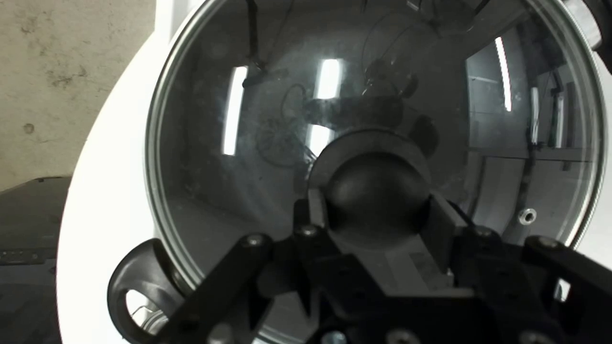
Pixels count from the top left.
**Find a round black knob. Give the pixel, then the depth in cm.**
[377, 183], 15.6 centimetres

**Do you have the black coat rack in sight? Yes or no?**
No

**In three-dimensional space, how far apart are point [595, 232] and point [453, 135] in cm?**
Roughly 22.0 centimetres

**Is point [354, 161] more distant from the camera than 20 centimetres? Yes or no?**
No

